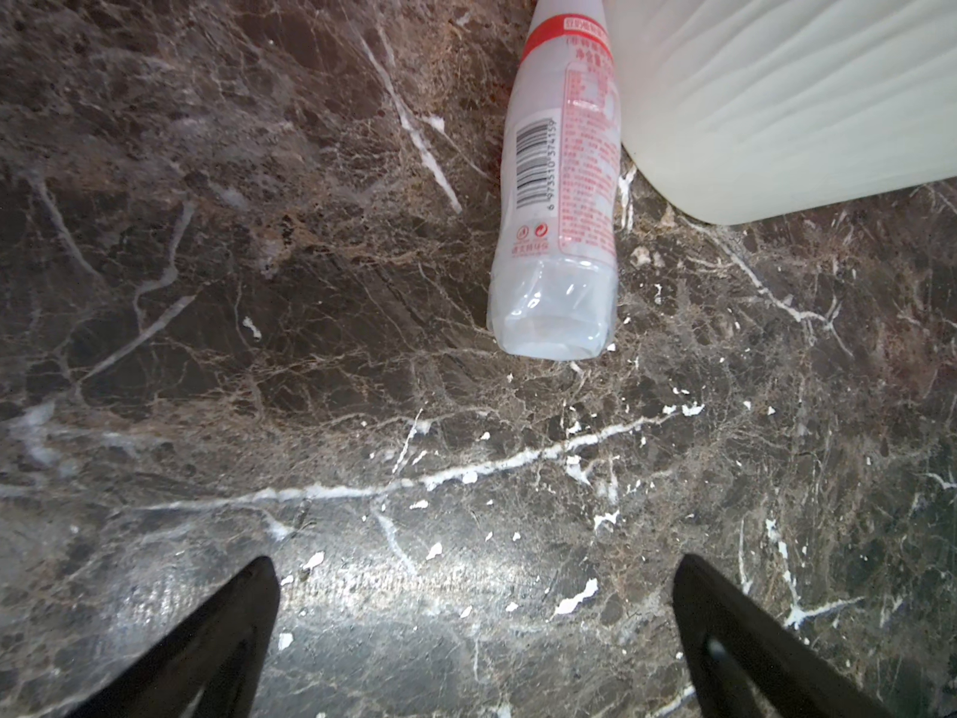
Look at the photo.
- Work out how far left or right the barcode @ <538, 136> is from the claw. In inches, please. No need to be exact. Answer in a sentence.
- I need to move sideways to line up with the barcode @ <538, 136>, and the move is 1 inch right.
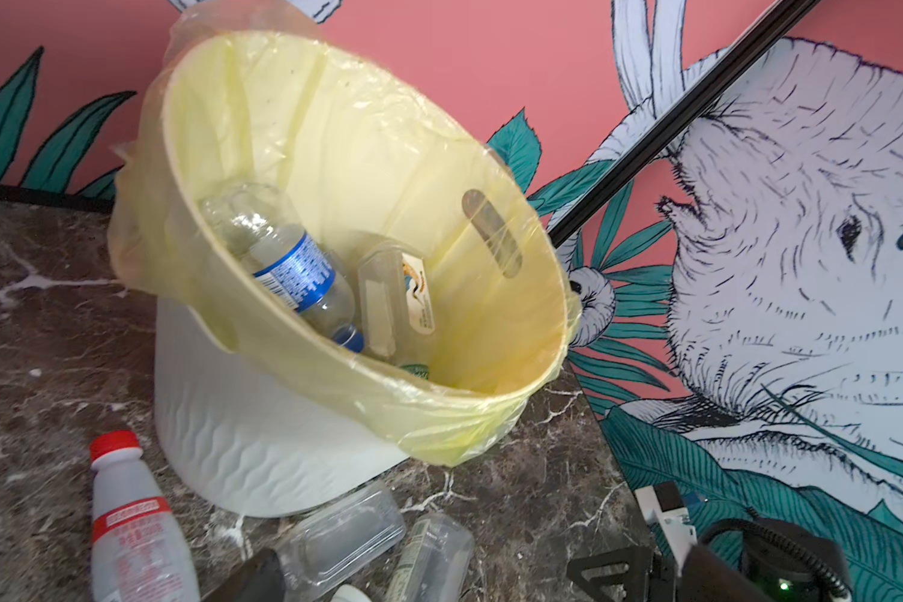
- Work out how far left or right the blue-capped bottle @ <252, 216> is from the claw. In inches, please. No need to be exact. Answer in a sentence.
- I need to move sideways to line up with the blue-capped bottle @ <252, 216>, and the move is 6 inches left.
